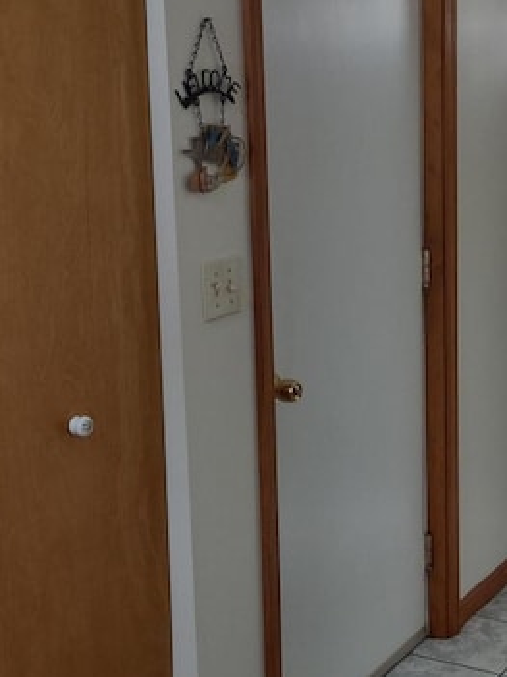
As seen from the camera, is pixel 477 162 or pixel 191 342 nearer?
pixel 191 342

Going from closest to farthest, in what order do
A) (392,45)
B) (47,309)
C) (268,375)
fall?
(47,309), (268,375), (392,45)

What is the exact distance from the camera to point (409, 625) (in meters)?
3.17

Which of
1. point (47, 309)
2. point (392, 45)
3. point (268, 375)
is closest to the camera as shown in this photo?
point (47, 309)

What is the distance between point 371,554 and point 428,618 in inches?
17.2

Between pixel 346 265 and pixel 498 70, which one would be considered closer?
pixel 346 265

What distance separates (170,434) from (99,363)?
0.23m

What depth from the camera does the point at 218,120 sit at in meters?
2.21

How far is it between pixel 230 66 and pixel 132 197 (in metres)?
0.34

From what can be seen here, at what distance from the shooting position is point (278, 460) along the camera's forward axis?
2554mm

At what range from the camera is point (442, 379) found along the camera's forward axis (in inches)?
123

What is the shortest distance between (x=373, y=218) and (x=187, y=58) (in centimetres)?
85

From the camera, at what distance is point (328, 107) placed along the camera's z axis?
8.63 ft

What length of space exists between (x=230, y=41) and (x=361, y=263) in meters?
0.76

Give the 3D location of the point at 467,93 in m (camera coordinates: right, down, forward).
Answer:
(0.57, -0.65, 3.13)

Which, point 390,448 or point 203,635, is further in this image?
point 390,448

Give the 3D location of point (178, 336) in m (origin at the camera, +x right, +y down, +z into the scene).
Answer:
(-0.13, 0.00, 2.15)

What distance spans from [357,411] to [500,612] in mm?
960

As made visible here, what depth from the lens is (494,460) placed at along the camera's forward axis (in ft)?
11.4

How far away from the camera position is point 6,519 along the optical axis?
192cm

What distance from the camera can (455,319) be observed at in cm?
312

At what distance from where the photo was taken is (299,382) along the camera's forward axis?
261 cm

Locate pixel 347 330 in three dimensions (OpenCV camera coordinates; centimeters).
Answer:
(22, -2, 278)
